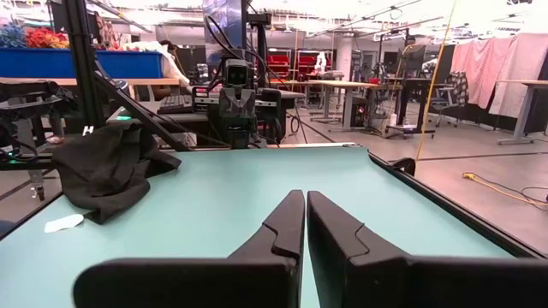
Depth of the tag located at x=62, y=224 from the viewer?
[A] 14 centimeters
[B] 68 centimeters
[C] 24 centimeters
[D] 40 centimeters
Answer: [D]
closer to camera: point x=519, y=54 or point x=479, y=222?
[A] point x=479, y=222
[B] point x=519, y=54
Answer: [A]
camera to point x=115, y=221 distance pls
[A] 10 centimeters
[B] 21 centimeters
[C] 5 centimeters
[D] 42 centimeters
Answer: [D]
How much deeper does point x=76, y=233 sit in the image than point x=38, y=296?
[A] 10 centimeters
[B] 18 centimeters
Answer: [A]
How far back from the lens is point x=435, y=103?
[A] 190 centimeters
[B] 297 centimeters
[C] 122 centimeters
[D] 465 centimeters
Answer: [D]
